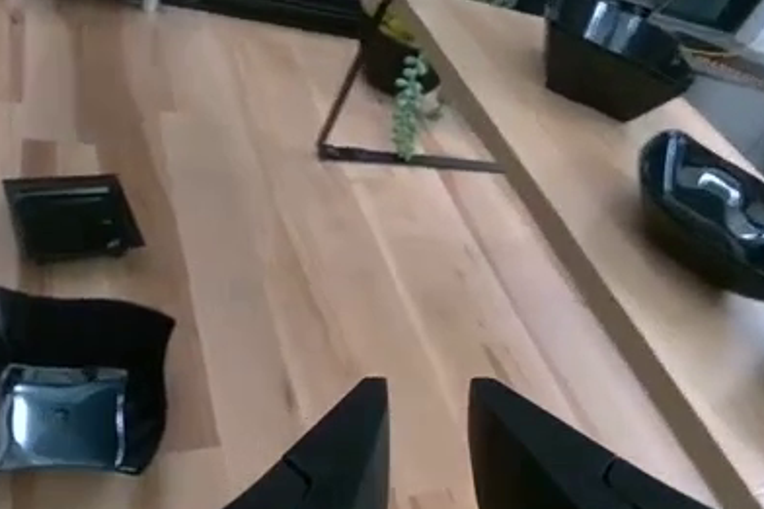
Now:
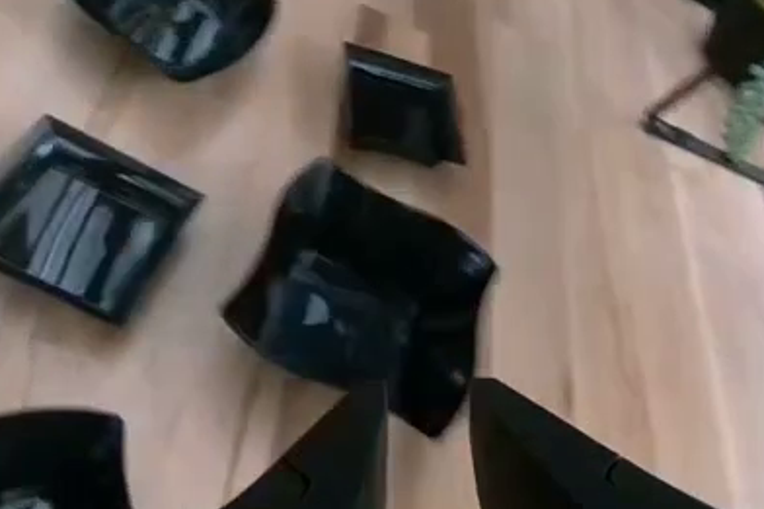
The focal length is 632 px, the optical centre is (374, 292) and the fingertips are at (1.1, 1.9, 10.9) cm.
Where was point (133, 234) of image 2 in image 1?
out of view
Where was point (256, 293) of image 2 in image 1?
out of view
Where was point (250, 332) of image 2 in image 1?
out of view
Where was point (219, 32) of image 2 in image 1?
out of view
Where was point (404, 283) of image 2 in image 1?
[106, 361]
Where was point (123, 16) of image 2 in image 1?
out of view
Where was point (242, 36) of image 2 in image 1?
out of view
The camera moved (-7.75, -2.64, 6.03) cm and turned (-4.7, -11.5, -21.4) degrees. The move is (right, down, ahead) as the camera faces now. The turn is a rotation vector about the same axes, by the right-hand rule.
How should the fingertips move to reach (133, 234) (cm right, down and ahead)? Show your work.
In image 1: out of view, so can't triangulate
Depth ≈ 22.3 cm
Right of the camera = (x - centre x) * depth / focal length = (133 - 374) * 22.3 / 632 = -8.5 cm
Down from the camera = (y - centre y) * depth / focal length = (234 - 292) * 22.3 / 632 = -2.0 cm
Offset = (right, down, depth) - fingertips = (-8.5, -2.0, 22.3) - (1.1, 1.9, 10.9) = (-9.6, -3.9, 11.4) cm
Between the fingers? no
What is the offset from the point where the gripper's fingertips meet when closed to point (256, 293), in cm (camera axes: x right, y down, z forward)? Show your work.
In image 1: out of view, so can't triangulate
Depth ≈ 20.4 cm
Right of the camera = (x - centre x) * depth / focal length = (256 - 374) * 20.4 / 632 = -3.8 cm
Down from the camera = (y - centre y) * depth / focal length = (293 - 292) * 20.4 / 632 = 0.0 cm
Offset = (right, down, depth) - fingertips = (-3.8, 0.0, 20.4) - (1.1, 1.9, 10.9) = (-4.9, -1.9, 9.5) cm
Between the fingers? no
